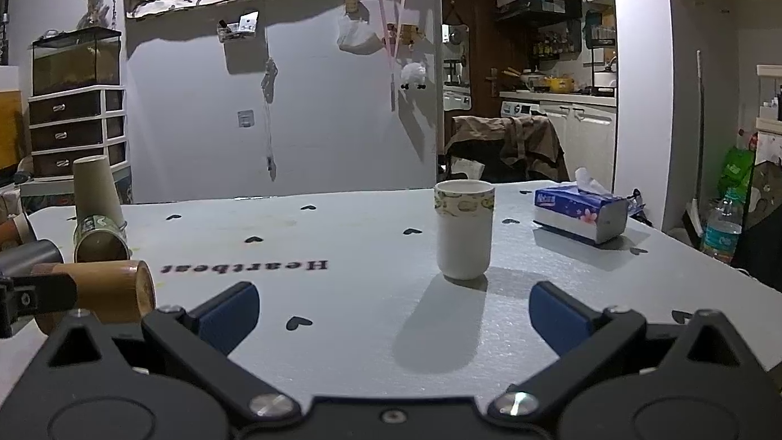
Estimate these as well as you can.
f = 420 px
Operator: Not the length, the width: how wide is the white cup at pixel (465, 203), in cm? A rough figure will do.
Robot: Just about 6 centimeters.
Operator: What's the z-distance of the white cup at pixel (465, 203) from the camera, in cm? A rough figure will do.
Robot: Depth: 43 centimeters.
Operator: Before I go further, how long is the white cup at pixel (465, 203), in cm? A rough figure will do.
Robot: Estimated 11 centimeters.
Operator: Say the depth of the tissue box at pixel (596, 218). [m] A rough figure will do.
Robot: 0.51 meters or so.
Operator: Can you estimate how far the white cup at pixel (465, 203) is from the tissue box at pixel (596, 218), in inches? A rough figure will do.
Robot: Roughly 8 inches in a straight line.
